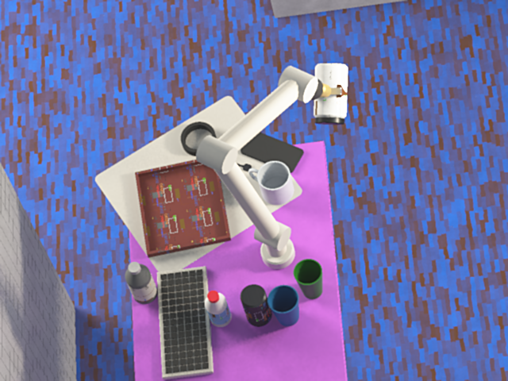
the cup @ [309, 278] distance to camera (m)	5.09
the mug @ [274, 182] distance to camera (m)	5.26
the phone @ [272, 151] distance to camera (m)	5.31
